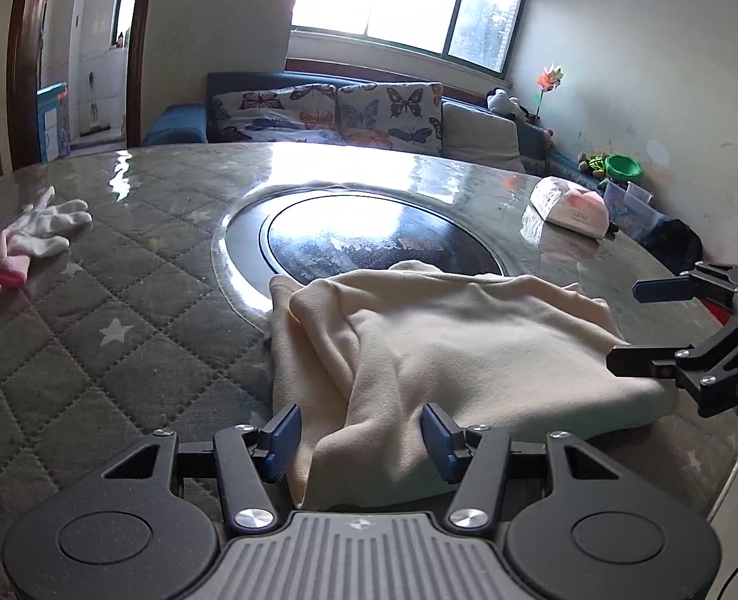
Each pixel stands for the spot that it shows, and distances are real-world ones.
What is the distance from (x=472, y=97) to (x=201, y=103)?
193.0cm

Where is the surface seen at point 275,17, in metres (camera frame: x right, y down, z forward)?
(-0.479, -1.503, 1.480)

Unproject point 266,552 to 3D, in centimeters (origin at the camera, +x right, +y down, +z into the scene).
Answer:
(-1.7, 4.1, 4.8)

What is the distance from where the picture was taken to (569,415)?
0.518ft

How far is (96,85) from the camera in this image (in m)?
2.63

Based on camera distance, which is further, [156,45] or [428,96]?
[428,96]

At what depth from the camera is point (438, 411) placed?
0.423 ft

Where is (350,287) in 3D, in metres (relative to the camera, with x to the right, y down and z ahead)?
(-0.011, -0.008, 0.232)

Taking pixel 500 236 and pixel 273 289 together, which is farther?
pixel 500 236

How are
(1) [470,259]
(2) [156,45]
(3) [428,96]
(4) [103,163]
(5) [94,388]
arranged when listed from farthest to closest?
(3) [428,96], (2) [156,45], (4) [103,163], (1) [470,259], (5) [94,388]

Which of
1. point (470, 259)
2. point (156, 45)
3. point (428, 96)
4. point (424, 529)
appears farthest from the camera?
point (428, 96)

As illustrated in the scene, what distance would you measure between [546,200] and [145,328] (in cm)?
56.0

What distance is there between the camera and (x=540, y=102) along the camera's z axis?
245.6 cm

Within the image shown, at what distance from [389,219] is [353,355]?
9.45 inches

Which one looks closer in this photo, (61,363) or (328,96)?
(61,363)

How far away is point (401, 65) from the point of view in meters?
2.40

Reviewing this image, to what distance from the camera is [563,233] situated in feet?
1.65

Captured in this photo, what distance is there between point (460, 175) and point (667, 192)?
6.863 feet

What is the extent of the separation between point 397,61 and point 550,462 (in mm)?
2957

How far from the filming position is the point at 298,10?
6.693 feet

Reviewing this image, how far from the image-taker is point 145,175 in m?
0.39

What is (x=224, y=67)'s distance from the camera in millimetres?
1526

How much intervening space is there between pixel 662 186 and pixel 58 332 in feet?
8.84
